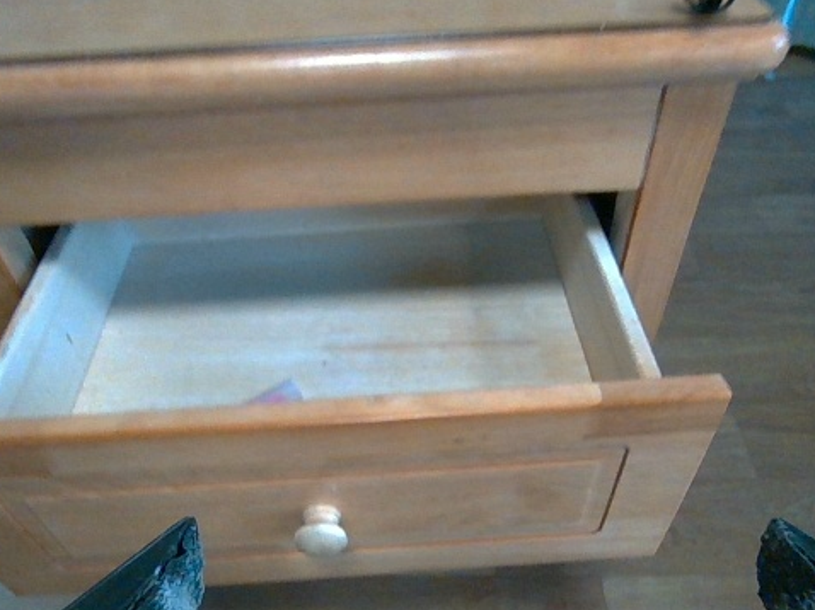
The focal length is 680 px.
lateral correction for the drawer at (53, 333) - left
the knob at (321, 530) offset from the fingertips along pointing direction - 7 inches
lateral gap from the fingertips to the knob at (321, 530) - left by 2 inches
the drawer at (53, 333) distance along gripper axis - 11 inches
